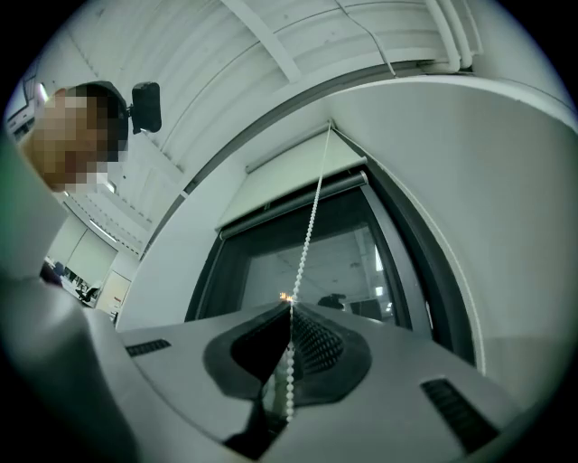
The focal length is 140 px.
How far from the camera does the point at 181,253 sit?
20.35 inches

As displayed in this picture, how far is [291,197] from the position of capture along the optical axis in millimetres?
523

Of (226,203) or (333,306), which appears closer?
(333,306)

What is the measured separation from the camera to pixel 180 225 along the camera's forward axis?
1.777 feet

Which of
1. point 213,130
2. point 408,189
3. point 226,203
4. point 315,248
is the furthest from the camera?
point 213,130

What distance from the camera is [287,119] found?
2.821 ft

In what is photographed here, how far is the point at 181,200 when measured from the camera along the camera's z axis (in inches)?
67.70

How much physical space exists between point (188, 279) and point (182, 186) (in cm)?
167.7

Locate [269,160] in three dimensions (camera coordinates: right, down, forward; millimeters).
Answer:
(-182, -603, 1046)

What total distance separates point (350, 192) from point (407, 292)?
0.333 metres

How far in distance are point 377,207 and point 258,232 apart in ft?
1.436

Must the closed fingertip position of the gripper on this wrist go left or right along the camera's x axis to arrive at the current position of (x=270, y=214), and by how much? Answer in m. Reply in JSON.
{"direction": "left", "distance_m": 0.078}

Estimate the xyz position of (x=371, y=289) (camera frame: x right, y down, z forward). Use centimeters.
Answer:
(16.1, 11.4, 24.0)

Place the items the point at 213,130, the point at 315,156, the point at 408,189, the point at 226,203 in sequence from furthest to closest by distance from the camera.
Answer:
the point at 213,130 > the point at 226,203 > the point at 315,156 > the point at 408,189

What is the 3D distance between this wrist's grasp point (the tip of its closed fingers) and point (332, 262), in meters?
0.245

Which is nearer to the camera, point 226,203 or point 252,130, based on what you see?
point 226,203

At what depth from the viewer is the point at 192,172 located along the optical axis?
1.361 m

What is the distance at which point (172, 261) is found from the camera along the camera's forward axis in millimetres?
473

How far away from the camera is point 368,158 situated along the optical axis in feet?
1.295

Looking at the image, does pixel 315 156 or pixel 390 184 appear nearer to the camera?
pixel 390 184

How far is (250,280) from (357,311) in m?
0.328

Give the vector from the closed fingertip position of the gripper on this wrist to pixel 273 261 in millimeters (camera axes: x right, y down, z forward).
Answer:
(-52, 38, 321)

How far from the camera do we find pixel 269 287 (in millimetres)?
376

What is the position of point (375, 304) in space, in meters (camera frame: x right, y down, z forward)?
(0.161, 0.137, 0.221)

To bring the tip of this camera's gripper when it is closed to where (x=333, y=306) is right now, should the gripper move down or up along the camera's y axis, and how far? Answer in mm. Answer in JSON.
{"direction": "down", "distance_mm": 101}

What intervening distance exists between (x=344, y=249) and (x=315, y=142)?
30.34 inches

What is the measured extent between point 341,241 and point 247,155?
1152 mm
